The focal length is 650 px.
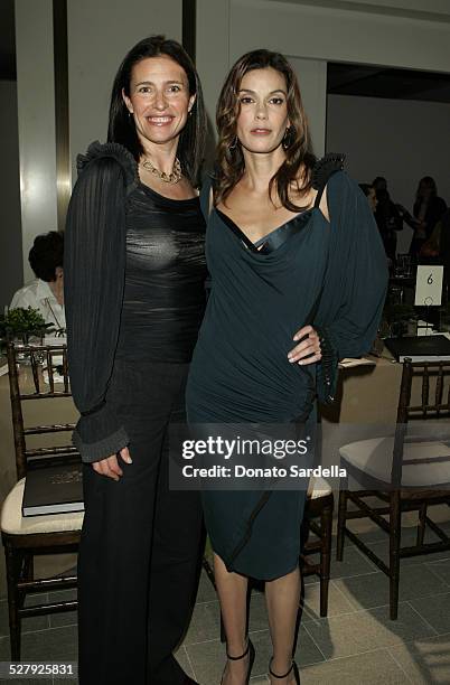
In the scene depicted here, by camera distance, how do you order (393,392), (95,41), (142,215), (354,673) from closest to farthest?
(142,215) < (354,673) < (393,392) < (95,41)

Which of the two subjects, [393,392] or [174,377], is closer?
[174,377]

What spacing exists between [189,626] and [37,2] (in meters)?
3.73

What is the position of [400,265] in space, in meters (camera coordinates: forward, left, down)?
(5.05, -1.35, -0.59)

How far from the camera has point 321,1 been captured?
180 inches

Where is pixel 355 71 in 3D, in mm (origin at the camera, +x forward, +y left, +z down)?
(8180, -1634, -3401)

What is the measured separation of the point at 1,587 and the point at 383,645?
1.35m

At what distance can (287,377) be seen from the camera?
1.55 m

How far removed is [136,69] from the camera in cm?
154

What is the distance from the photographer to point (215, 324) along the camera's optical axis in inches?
60.5

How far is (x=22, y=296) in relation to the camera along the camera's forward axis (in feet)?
10.6

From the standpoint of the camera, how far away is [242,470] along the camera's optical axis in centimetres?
161

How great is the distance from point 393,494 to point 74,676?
1.21 m

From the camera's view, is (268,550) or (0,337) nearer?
(268,550)

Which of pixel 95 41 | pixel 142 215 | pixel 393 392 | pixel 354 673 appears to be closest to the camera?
pixel 142 215

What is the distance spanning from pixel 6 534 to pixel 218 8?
12.5 feet

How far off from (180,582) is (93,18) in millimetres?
3693

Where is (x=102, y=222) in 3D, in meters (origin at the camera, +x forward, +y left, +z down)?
(1.40, 0.26, -0.26)

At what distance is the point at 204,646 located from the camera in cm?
216

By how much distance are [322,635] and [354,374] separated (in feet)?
3.20

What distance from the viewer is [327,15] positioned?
472cm

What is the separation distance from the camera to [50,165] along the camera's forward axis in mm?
4316

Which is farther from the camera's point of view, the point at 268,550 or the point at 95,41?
the point at 95,41
